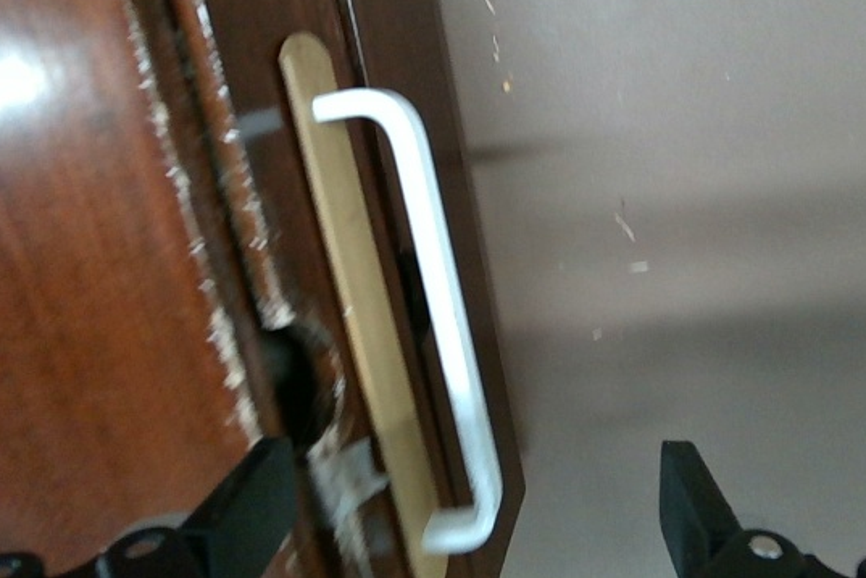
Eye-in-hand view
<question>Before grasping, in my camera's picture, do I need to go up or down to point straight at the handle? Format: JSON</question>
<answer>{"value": "down"}</answer>
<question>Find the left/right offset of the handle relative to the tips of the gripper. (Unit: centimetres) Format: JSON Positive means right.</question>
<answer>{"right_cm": -1.1}</answer>
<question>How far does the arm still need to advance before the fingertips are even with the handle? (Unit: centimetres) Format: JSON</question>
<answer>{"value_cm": 5.2}</answer>
